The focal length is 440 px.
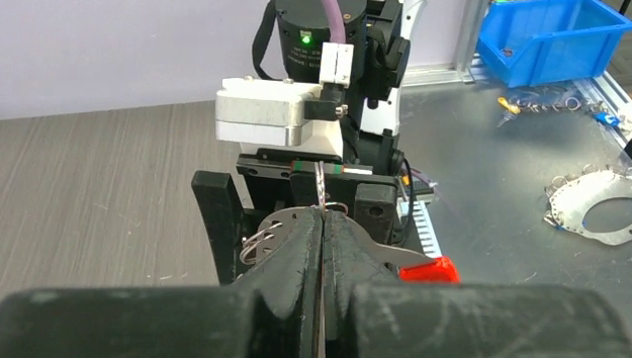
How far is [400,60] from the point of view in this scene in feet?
1.141

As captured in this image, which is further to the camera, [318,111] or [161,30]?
[161,30]

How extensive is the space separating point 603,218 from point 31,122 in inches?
40.19

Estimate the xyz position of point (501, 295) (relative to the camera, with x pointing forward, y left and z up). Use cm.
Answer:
(3.4, -1.5, -0.9)

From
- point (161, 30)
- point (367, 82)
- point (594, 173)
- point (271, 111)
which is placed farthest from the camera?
point (161, 30)

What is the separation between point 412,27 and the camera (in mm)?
543

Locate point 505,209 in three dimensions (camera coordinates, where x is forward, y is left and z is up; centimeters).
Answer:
(67.5, -29.6, -4.8)

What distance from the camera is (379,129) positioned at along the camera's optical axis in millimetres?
571

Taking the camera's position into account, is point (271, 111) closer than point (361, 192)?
Yes

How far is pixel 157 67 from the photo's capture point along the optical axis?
82.8 cm

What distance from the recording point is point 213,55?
2.684 ft

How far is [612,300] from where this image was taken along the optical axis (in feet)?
1.880

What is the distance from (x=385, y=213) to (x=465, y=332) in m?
0.204

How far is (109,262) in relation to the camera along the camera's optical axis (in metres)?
0.648

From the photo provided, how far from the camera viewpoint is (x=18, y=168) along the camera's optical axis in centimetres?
77.3

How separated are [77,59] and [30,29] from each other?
0.082 meters

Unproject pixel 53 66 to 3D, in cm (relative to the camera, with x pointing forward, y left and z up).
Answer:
(80.7, 48.5, 20.9)

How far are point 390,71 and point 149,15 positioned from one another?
567mm

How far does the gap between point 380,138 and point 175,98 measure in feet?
1.633

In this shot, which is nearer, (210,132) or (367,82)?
(367,82)

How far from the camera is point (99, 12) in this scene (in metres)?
0.736

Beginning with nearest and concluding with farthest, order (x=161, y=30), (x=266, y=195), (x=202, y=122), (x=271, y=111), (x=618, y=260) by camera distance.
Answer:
1. (x=271, y=111)
2. (x=266, y=195)
3. (x=618, y=260)
4. (x=161, y=30)
5. (x=202, y=122)

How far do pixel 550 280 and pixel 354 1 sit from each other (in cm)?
51.6
